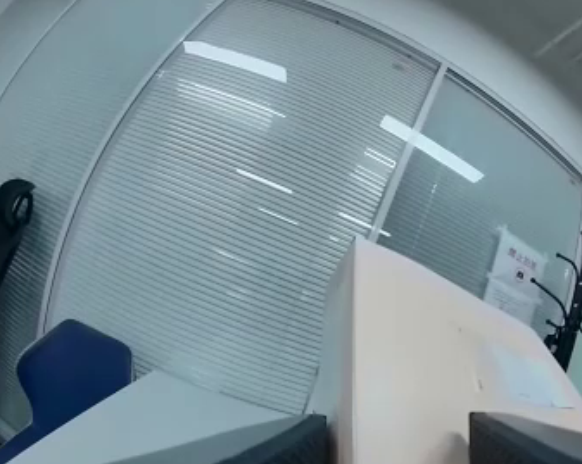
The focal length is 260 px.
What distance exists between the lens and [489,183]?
0.891m

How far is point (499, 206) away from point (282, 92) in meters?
1.000

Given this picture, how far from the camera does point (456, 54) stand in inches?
41.29

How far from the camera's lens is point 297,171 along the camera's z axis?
0.933m

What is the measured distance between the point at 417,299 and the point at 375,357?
0.046 m

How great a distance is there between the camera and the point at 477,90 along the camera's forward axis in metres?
0.989

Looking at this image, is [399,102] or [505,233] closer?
[505,233]

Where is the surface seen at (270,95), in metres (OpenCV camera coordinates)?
(-0.101, -0.513, 1.003)

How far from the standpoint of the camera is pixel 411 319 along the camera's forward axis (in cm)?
11.4

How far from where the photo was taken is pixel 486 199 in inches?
34.56

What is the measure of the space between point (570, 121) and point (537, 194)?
2.395ft

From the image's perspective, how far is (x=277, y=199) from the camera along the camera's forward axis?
0.915m

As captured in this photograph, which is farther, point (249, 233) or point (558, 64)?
point (558, 64)

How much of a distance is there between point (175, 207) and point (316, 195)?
47.6 centimetres

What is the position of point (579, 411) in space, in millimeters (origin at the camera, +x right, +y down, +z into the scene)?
(177, 114, 70)

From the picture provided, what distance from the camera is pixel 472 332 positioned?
11.3cm

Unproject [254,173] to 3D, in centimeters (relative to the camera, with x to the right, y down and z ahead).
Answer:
(-12.6, -19.8, 93.8)

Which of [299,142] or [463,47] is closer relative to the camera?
[299,142]

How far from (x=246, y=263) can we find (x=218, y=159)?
371mm

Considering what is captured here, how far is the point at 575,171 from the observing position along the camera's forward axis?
0.877m

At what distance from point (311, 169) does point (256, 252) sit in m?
0.337
